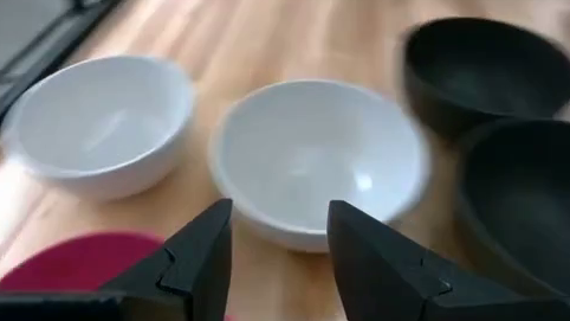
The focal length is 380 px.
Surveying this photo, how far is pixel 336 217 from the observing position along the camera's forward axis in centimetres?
9.9

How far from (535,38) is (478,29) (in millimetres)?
50

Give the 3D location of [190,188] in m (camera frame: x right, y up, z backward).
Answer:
(-0.085, -0.025, -0.340)

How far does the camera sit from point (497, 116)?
1.006ft

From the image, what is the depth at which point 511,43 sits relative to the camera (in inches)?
15.59

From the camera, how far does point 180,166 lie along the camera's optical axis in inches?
14.06

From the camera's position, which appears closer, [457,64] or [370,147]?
[370,147]

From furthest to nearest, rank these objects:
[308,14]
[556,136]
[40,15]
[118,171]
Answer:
[40,15] > [308,14] > [556,136] > [118,171]

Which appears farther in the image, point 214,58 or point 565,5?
point 565,5

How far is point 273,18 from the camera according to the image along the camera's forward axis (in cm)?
54.4

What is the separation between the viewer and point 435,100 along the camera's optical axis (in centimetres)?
32.0

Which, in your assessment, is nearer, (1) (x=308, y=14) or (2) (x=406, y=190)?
(2) (x=406, y=190)

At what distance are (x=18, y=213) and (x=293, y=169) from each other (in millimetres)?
247

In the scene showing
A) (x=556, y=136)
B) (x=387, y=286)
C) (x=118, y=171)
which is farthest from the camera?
(x=556, y=136)

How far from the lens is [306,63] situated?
18.59 inches

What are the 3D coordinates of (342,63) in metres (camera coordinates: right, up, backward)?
(0.069, 0.119, -0.473)

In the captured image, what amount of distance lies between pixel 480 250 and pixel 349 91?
0.496 feet

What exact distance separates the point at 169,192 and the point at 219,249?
273 millimetres

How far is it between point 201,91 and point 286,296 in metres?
0.252

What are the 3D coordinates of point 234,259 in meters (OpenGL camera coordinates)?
(-0.040, -0.077, -0.298)

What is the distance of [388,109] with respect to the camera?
307 millimetres

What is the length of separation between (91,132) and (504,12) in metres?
0.568

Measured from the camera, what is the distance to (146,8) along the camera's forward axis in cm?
56.3
